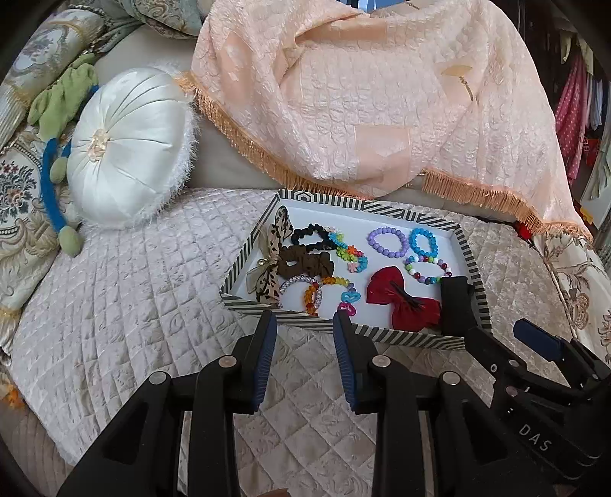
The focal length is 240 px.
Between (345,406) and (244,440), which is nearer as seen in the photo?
(244,440)

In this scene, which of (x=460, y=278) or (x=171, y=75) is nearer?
(x=460, y=278)

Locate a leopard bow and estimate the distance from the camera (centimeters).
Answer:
(273, 252), 31.1 centimeters

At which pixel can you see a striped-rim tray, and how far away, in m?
(382,333), 0.227 m

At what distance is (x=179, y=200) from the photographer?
0.460 m

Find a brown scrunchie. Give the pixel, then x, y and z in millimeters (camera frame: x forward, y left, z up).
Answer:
(306, 263), at (300, 0, -10)

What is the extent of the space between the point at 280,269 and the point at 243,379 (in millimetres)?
226

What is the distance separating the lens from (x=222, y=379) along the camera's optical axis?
68 mm

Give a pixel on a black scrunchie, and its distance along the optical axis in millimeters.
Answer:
(309, 230), 361 millimeters

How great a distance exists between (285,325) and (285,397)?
85mm

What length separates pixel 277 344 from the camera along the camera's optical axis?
24.5 centimetres

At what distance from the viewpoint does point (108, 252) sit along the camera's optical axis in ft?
1.103

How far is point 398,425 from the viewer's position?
1.89 inches

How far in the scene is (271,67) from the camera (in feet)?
0.989

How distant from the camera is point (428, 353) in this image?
0.771 feet

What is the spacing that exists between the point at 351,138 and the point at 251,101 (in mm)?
201

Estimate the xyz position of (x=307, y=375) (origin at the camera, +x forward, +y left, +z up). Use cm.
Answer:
(22.1, -0.2, -12.2)

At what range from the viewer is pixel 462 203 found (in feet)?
1.363

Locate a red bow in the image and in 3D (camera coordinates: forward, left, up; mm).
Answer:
[403, 300], at (266, -119, -53)

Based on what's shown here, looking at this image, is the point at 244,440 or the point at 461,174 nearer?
the point at 244,440

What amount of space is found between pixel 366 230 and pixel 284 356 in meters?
0.242

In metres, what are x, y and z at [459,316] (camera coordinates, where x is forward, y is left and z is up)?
(0.229, -0.181, -0.071)

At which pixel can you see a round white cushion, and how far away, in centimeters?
(126, 149), 30.9 centimeters
